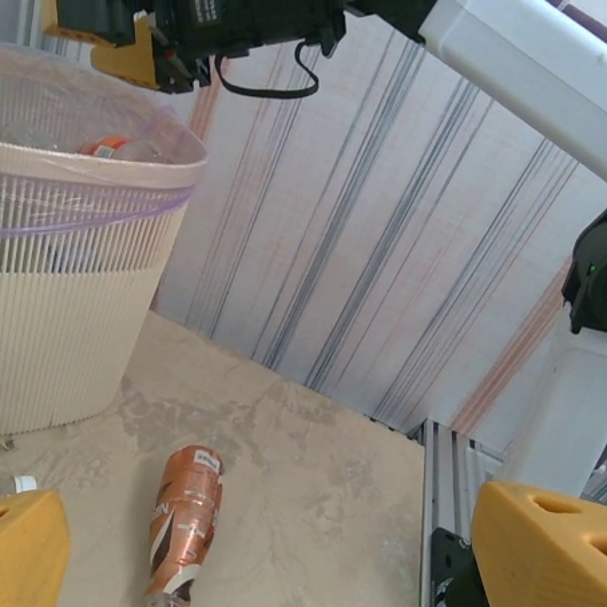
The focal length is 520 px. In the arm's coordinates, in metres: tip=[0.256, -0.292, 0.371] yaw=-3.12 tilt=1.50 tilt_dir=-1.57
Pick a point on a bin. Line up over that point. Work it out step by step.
Bin: pixel (27, 322)
Going straight down, the gripper lands: below the picture
Offset right in the picture ≈ -0.139 m
Offset up in the picture ≈ 0.299 m
Picture right, in the arm's axes = (cos(yaw), sin(yaw)) = (cos(-3.12), sin(-3.12)) = (-1.000, -0.022)
Picture up, in the arm's axes = (-sin(yaw), cos(yaw)) = (0.022, -1.000)
Move = offset right × picture right + offset up × picture up = -0.139 × (-1.000, -0.022) + 0.299 × (0.022, -1.000) = (0.146, -0.296) m
Target = tip + move = (0.256, -0.292) + (0.146, -0.296) = (0.402, -0.588) m
Distance to move = √(0.146² + (-0.296)²) = 0.330 m
Lined up before moving (within 0.02 m)? 0.330 ≥ 0.02, so no
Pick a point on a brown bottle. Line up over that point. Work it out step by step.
Brown bottle: pixel (183, 514)
Going straight down, the gripper lands: below the picture
Offset right in the picture ≈ 0.028 m
Offset up in the picture ≈ 0.235 m
Picture right, in the arm's axes = (cos(yaw), sin(yaw)) = (cos(-3.12), sin(-3.12)) = (-1.000, -0.022)
Picture up, in the arm's axes = (-sin(yaw), cos(yaw)) = (0.022, -1.000)
Move = offset right × picture right + offset up × picture up = 0.028 × (-1.000, -0.022) + 0.235 × (0.022, -1.000) = (-0.023, -0.236) m
Target = tip + move = (0.256, -0.292) + (-0.023, -0.236) = (0.233, -0.528) m
Distance to move = √((-0.023)² + (-0.236)²) = 0.237 m
Lined up before moving (within 0.02 m)? 0.237 ≥ 0.02, so no
